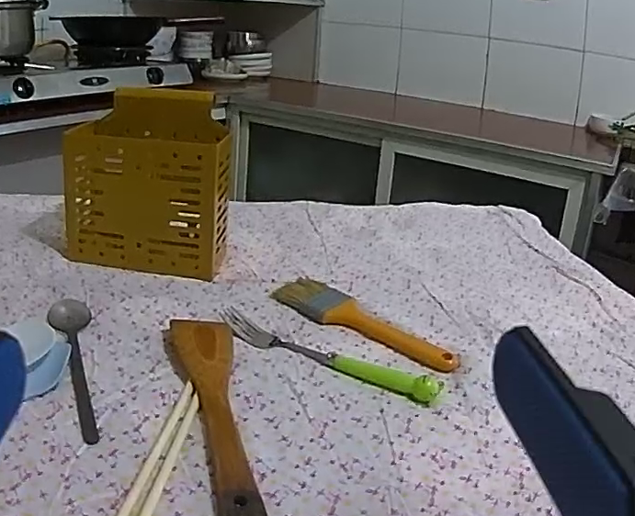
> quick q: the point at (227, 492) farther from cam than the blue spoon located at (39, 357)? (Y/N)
N
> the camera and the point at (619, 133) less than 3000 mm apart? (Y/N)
Y
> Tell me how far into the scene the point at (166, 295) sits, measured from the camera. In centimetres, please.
48.5 cm.
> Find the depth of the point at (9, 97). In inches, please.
Somewhere near 42.7 in.
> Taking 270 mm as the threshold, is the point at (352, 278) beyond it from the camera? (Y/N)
Y
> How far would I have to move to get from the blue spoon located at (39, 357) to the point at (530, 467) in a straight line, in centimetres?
roughly 32.9 cm
